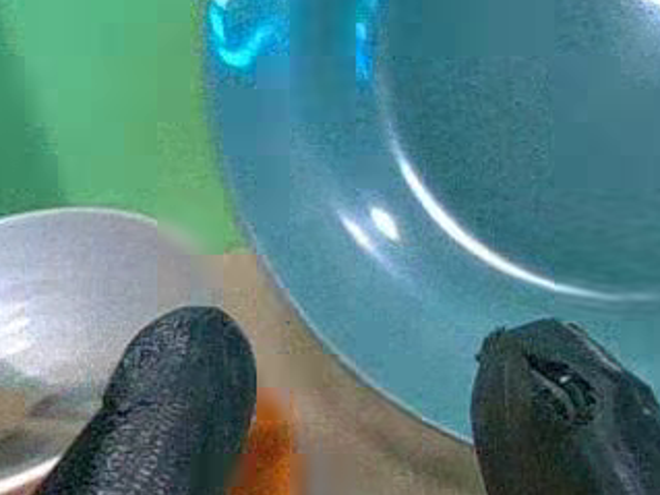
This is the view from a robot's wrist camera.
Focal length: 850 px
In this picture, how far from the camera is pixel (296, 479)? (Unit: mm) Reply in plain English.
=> That's 302 mm.
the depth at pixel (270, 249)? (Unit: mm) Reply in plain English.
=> About 233 mm.
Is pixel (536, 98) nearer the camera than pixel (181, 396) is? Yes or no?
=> no
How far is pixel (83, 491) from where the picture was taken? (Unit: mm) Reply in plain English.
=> Looks like 64 mm.
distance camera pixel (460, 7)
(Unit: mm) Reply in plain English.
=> Approximately 243 mm.
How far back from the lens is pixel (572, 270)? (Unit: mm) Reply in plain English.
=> It's 238 mm away.
